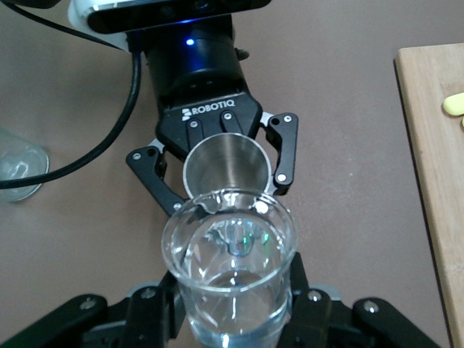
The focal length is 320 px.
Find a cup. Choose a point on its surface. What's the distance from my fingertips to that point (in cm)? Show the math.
Where the fingertips would meet: at (241, 268), depth: about 16.4 cm
Cup: at (230, 241), depth: about 13.1 cm
Forward = object depth - fingertip depth = 13.1 - 16.4 = -3.3 cm
Right of the fingertips: about -0.2 cm
Down from the fingertips: about -2.3 cm
Distance = sqrt(forward^2 + right^2 + down^2) = sqrt((-3.3)^2 + (-0.2)^2 + (-2.3)^2) = 4.0 cm
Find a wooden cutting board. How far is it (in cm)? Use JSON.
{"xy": [459, 164], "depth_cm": 29.6}
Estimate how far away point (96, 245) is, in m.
0.320
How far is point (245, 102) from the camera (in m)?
0.231
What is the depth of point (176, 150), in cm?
21.7
